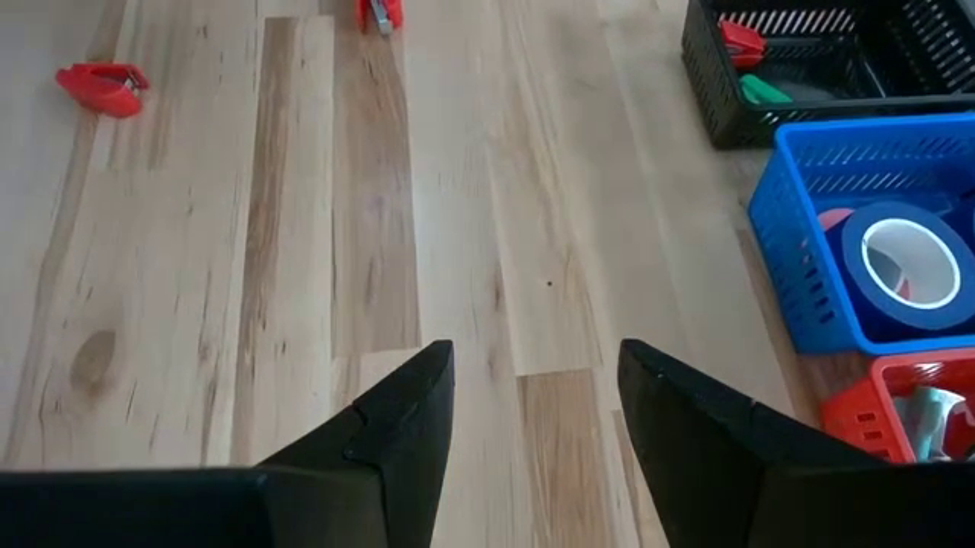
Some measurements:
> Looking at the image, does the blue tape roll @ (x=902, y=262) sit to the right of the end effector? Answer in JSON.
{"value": true}
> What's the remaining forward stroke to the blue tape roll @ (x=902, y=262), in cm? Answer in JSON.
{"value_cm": 11.3}
